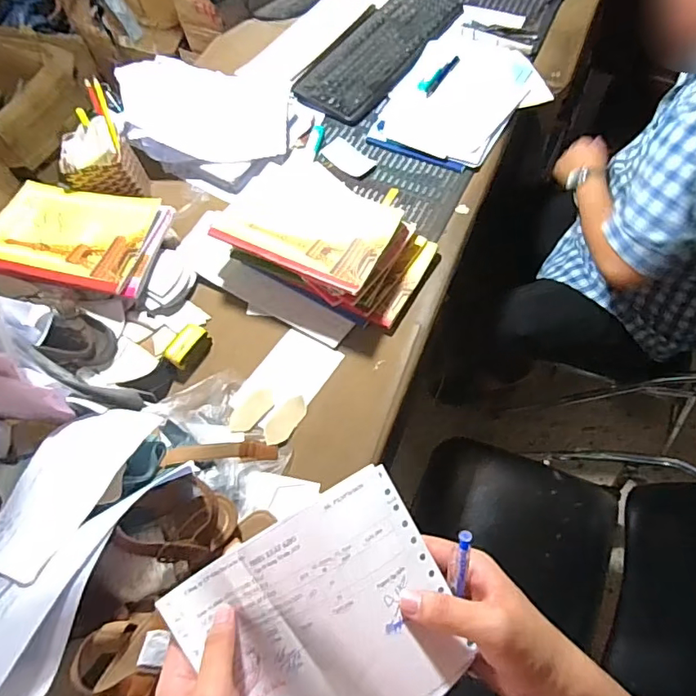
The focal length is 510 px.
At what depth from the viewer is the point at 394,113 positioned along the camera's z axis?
100.5cm

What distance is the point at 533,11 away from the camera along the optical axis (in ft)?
3.742

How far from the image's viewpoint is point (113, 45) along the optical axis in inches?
76.27

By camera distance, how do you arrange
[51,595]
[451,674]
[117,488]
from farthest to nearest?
[117,488] → [51,595] → [451,674]

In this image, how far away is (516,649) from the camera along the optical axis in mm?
311

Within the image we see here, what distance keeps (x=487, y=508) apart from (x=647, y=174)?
27.32 inches

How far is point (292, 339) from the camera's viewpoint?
0.805 m

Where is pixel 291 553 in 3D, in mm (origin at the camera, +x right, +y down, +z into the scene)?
(-38, 145, 368)

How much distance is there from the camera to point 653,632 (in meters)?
0.784

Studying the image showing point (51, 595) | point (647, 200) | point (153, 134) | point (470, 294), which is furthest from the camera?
point (470, 294)

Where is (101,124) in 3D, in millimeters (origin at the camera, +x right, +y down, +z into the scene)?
(-398, -368, 874)

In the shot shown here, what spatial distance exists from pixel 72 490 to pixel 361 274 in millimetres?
445

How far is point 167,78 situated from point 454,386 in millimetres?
1069

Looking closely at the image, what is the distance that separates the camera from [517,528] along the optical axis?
100.8 centimetres

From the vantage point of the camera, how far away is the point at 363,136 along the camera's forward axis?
3.274 ft

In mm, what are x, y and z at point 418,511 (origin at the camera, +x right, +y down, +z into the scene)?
(154, 345, 1068)

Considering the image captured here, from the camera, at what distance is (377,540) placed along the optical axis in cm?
35.4

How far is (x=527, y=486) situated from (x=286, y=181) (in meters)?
0.766

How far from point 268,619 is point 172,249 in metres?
0.667

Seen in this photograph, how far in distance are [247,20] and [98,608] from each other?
1248 millimetres

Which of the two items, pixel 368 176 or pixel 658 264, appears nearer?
pixel 658 264

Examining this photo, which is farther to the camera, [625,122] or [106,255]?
[625,122]
